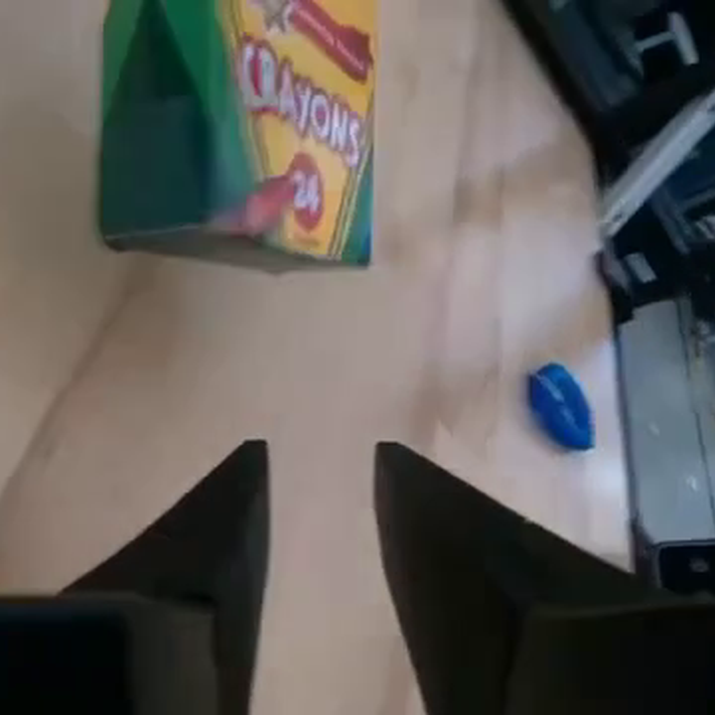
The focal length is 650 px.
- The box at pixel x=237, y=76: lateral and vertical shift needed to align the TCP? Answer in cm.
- Left 1.6 centimeters and up 6.4 centimeters.
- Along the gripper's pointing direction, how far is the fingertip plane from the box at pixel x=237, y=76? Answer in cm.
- ~2.8 centimeters.
